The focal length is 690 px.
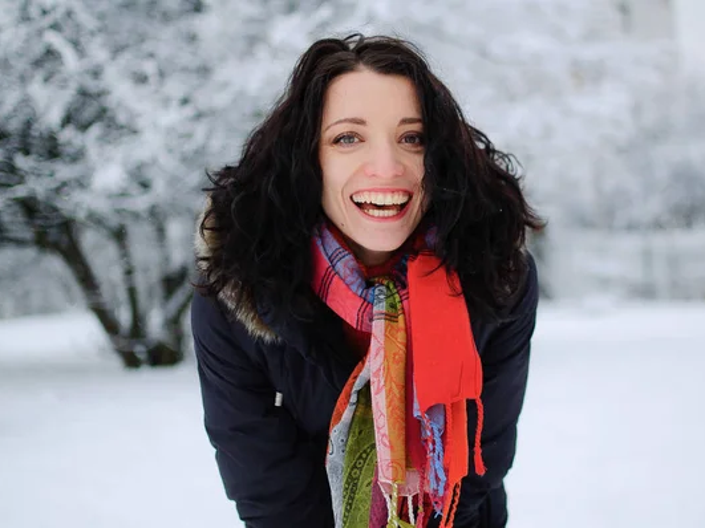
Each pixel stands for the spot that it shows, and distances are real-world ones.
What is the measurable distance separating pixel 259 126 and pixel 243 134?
13.3 feet

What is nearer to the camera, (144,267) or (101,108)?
(101,108)

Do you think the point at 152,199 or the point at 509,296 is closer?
the point at 509,296

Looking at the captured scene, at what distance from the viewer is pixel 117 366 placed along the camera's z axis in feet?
21.1

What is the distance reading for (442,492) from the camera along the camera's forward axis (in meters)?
1.52

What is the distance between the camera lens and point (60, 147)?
5210mm

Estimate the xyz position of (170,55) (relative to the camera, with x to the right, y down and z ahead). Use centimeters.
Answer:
(-141, -162, 540)

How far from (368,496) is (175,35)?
15.5 feet

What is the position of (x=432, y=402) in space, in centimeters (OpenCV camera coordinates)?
(17, 29, 145)

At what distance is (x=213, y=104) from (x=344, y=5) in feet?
4.79

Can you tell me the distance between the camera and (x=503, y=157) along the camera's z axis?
1843 millimetres

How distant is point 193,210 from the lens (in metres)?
5.85

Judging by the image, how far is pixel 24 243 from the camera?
233 inches

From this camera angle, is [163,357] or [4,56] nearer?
[4,56]

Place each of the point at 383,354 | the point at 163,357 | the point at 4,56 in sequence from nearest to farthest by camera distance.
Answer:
the point at 383,354
the point at 4,56
the point at 163,357

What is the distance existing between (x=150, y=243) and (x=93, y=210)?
3.68 ft

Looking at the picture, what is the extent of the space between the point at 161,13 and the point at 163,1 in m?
0.10

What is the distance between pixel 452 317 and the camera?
4.94ft

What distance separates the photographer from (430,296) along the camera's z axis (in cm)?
152

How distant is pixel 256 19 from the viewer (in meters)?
5.81

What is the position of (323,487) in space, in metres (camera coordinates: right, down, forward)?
(-0.07, 0.57, 1.77)

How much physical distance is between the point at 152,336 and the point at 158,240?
0.86 m

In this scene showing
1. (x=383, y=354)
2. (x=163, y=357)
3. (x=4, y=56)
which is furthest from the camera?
(x=163, y=357)
